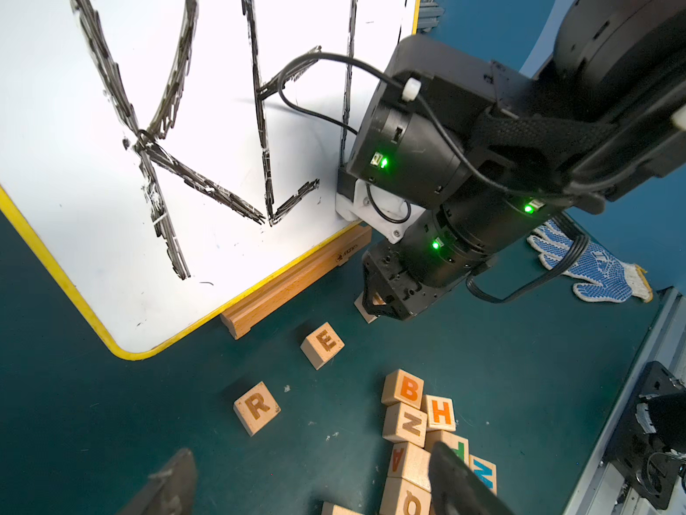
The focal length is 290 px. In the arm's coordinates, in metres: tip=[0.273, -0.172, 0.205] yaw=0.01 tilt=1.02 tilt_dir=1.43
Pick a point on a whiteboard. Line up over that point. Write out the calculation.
Whiteboard: pixel (1, 58)
Where the gripper would land: (257, 455)
Gap right in the picture ≈ -0.134 m
Gap up in the picture ≈ 0.129 m
Picture right, in the arm's axes = (cos(yaw), sin(yaw)) = (cos(0.01), sin(0.01)) = (1.000, 0.010)
Picture up, in the arm's axes = (-sin(yaw), cos(yaw)) = (-0.010, 1.000)
Move = gap right * picture right + gap up * picture up = -0.134 * (1.000, 0.010) + 0.129 * (-0.010, 1.000) = (-0.135, 0.128) m
New position = tip + move = (0.273, -0.172) + (-0.135, 0.128) = (0.138, -0.044) m
Length of the move = sqrt((-0.135)^2 + 0.128^2) = 0.186 m
Lined up before the move (within 0.02 m)? 0.186 >= 0.02, so no
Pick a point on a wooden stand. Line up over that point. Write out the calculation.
Wooden stand: pixel (240, 317)
Where the gripper would land: (257, 455)
Gap right in the picture ≈ -0.028 m
Gap up in the picture ≈ 0.092 m
Picture right, in the arm's axes = (cos(yaw), sin(yaw)) = (cos(0.01), sin(0.01)) = (1.000, 0.010)
Picture up, in the arm's axes = (-sin(yaw), cos(yaw)) = (-0.010, 1.000)
Move = gap right * picture right + gap up * picture up = -0.028 * (1.000, 0.010) + 0.092 * (-0.010, 1.000) = (-0.029, 0.092) m
New position = tip + move = (0.273, -0.172) + (-0.029, 0.092) = (0.244, -0.080) m
Length of the move = sqrt((-0.029)^2 + 0.092^2) = 0.096 m
Lined up before the move (within 0.02 m)? 0.096 >= 0.02, so no
